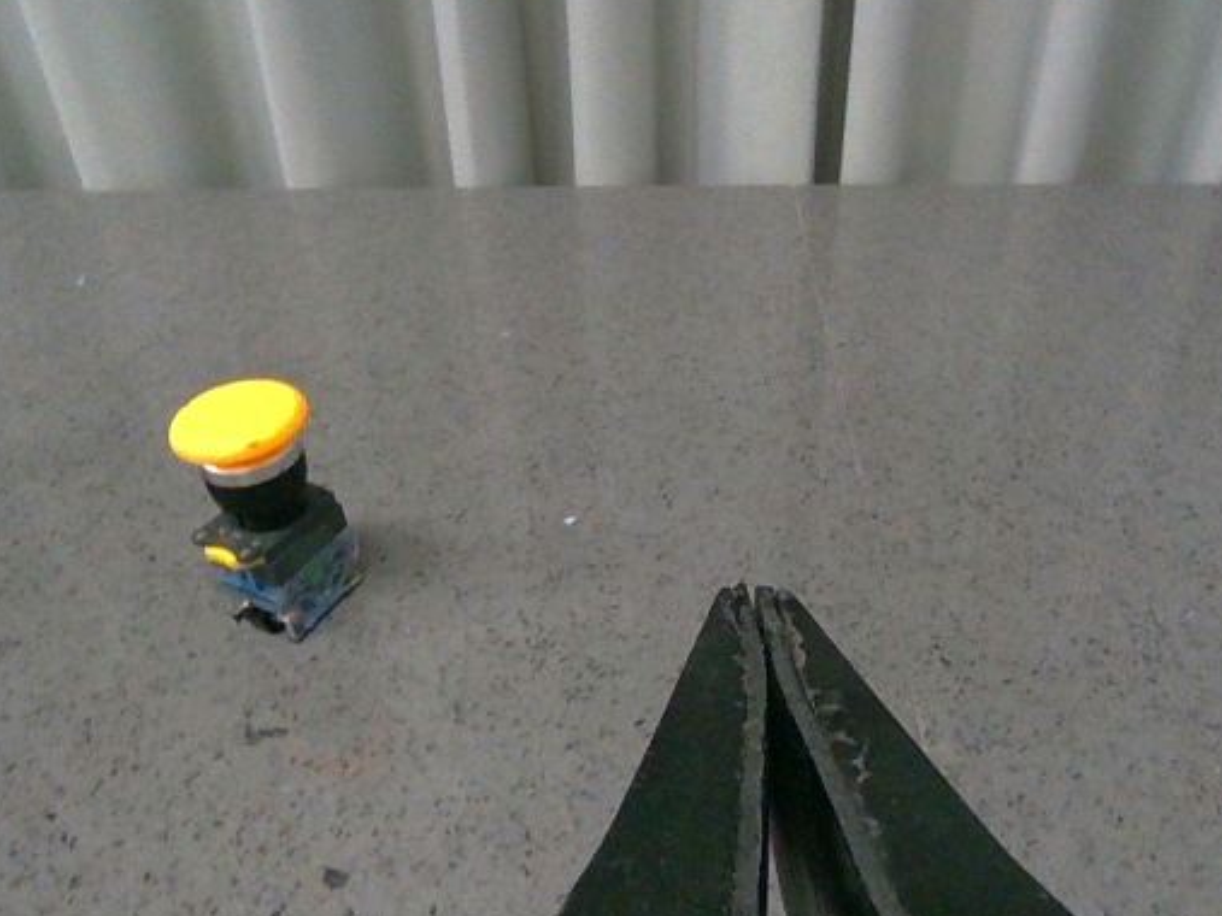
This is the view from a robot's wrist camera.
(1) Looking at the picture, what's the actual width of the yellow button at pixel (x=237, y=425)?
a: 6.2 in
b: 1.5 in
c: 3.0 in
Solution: b: 1.5 in
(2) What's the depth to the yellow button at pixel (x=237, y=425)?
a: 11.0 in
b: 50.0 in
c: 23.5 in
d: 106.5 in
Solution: a: 11.0 in
